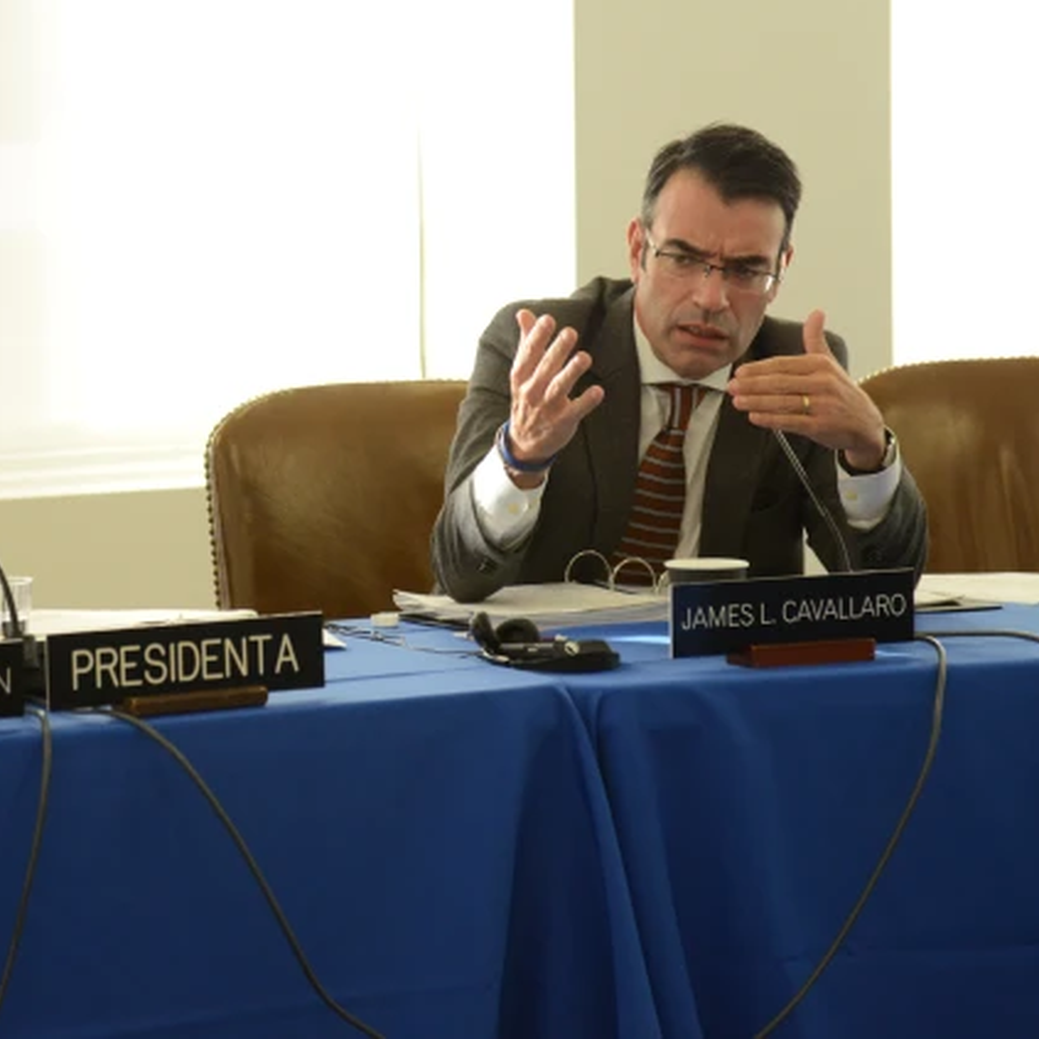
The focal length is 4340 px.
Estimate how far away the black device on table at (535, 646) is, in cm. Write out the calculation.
Opposite edges: (469, 634), (619, 657)
Real size ≈ 13.6 cm
Size in the image = √((619 − 469)² + (657 − 634)²) = 152 px
Distance from the camera = focal length × real size ÷ size in the image = 4340 × 13.6 ÷ 152 = 388.3 cm
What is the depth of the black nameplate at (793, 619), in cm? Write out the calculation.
Opposite edges: (670, 623), (914, 603)
Real size ≈ 22.0 cm
Size in the image = √((914 − 670)² + (623 − 603)²) = 245 px
Distance from the camera = focal length × real size ÷ size in the image = 4340 × 22.0 ÷ 245 = 389.7 cm
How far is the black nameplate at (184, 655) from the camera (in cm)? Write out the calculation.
Opposite edges: (43, 675), (325, 648)
Real size ≈ 24.3 cm
Size in the image = √((325 − 43)² + (675 − 648)²) = 283 px
Distance from the camera = focal length × real size ÷ size in the image = 4340 × 24.3 ÷ 283 = 372.7 cm
